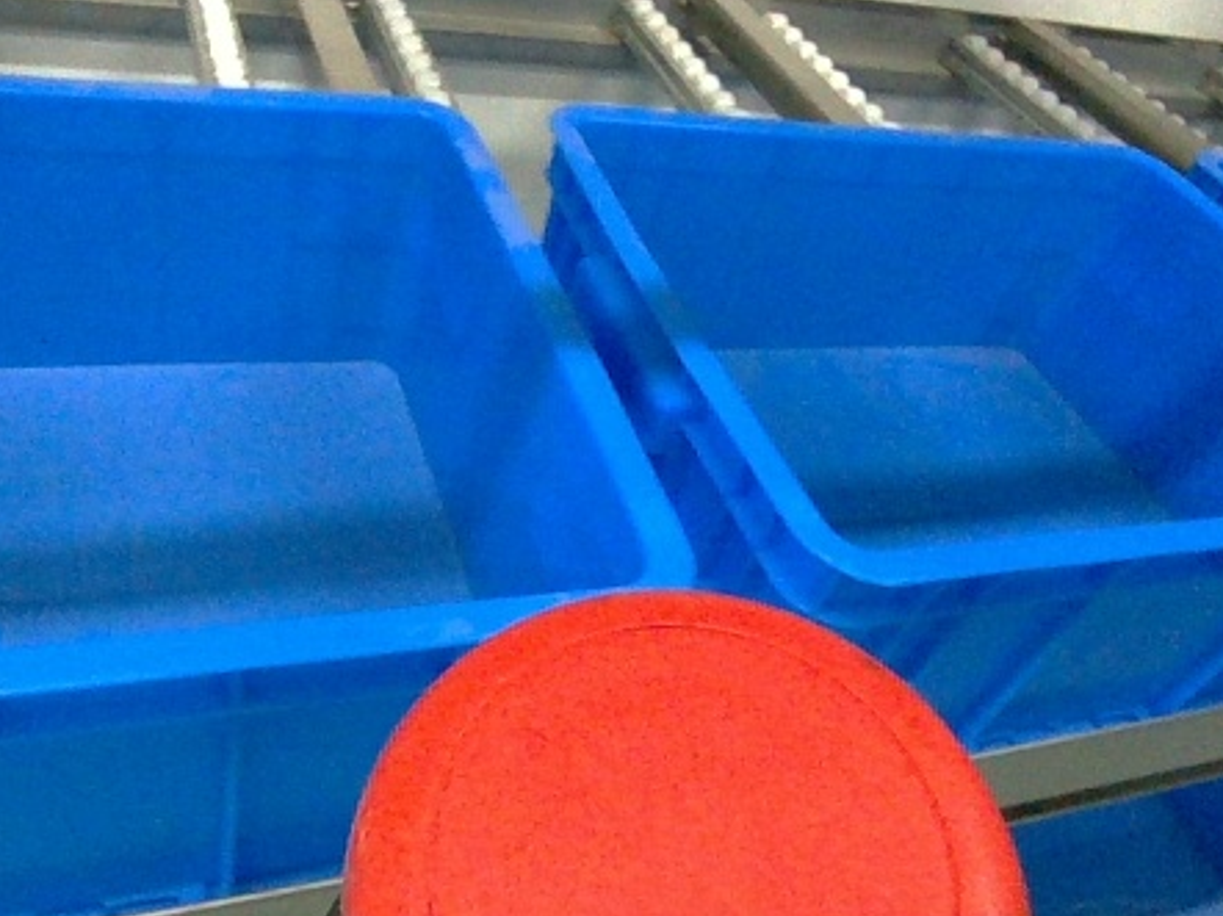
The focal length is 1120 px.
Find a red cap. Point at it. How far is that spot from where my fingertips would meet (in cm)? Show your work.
Where the fingertips would meet: at (632, 754), depth ≈ 10.0 cm
Red cap: at (690, 878), depth ≈ 6.1 cm
Ahead = object depth - fingertip depth = 6.1 - 10.0 = -3.9 cm
Right of the fingertips ≈ 0.0 cm
Down from the fingertips ≈ -0.2 cm
Total distance = √(ahead² + right² + down²) = √((-3.9)² + 0.0² + (-0.2)²) = 3.9 cm
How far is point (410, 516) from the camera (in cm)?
56.5
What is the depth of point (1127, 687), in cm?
53.4
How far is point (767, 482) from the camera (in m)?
0.394
